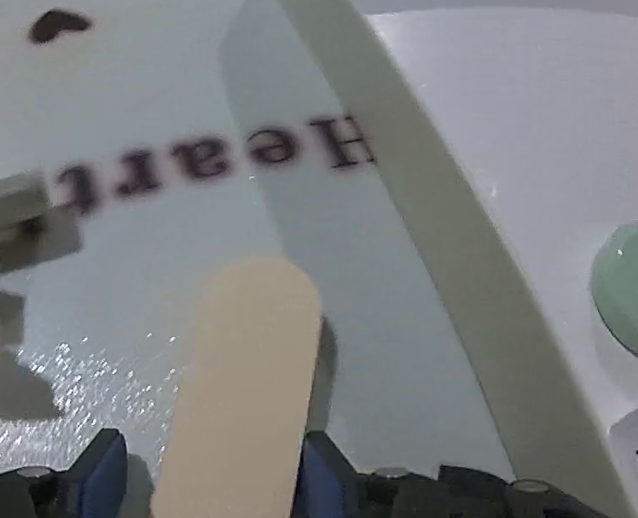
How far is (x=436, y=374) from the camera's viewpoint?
190 mm

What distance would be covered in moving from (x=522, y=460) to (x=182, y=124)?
165mm

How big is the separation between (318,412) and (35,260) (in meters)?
0.102

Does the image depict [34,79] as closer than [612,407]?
No

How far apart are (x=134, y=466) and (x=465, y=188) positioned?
0.383ft

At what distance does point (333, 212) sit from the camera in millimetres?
219

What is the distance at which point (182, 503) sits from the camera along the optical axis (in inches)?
5.20

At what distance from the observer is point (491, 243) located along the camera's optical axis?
163mm

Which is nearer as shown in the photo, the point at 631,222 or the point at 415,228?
the point at 415,228

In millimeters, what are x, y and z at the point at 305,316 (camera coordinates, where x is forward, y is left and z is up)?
(165, 3, -15)

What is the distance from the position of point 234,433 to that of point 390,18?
0.715ft

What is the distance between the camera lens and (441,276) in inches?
7.87

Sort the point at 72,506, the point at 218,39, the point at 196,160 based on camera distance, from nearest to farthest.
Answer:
1. the point at 72,506
2. the point at 196,160
3. the point at 218,39

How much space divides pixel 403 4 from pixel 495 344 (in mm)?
192

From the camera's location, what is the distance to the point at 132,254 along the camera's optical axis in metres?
0.197

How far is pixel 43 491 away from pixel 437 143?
13.6 cm

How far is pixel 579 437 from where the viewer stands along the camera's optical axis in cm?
13.9

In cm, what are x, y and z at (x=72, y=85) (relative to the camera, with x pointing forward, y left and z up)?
(23.8, 9.7, 7.2)

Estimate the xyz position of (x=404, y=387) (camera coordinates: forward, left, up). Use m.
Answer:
(0.186, -0.026, -0.038)

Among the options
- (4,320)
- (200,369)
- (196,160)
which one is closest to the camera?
(200,369)

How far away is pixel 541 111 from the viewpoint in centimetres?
26.5

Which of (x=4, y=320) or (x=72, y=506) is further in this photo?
(x=4, y=320)

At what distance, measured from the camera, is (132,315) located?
18.5 centimetres
